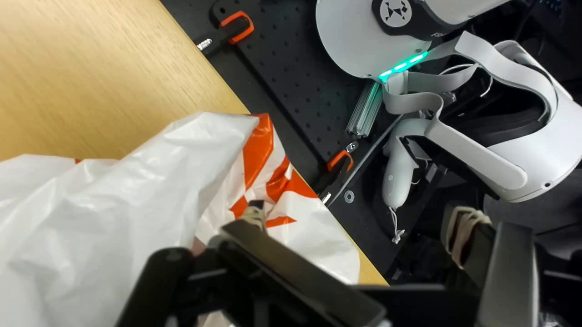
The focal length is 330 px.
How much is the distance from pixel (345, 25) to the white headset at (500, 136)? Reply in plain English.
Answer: As the crow flies, pixel (345, 25) to the white headset at (500, 136) is 8.5in.
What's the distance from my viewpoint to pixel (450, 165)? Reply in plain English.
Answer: Pixel (450, 165) has a depth from the camera of 16.9in.
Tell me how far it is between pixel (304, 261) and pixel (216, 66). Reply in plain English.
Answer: The distance from pixel (304, 261) to pixel (216, 66) is 13.6in.
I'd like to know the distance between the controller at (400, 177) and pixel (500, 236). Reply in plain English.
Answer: Measured point to point, the controller at (400, 177) and pixel (500, 236) are 14.0in apart.
